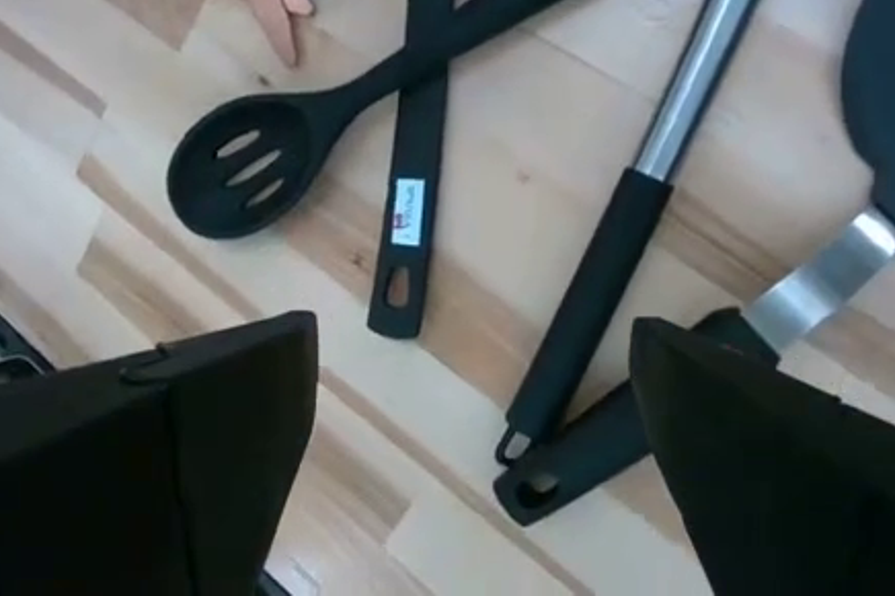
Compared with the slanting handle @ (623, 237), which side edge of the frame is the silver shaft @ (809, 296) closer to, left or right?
Right.

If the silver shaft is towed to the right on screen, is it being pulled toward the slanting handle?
No.

